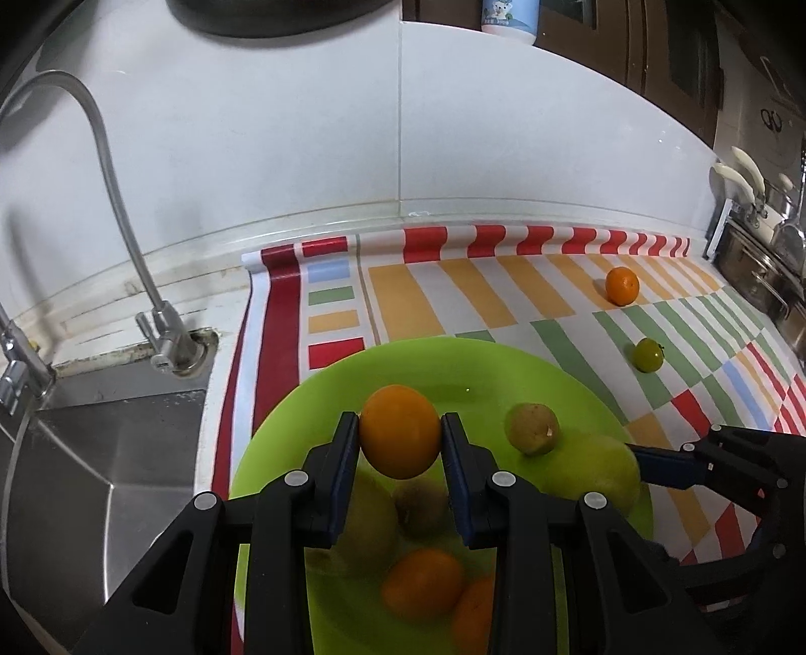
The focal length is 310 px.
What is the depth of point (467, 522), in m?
0.07
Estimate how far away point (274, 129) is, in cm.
20.4
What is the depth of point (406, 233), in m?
0.28
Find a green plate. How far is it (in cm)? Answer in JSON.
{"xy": [474, 378], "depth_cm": 18.6}
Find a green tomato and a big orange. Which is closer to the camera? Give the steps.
Green tomato: pixel (648, 355), depth ≈ 19.2 cm
Big orange: pixel (398, 423), depth ≈ 10.7 cm
Comparison: 10.7 < 19.2
Closer to the camera: big orange
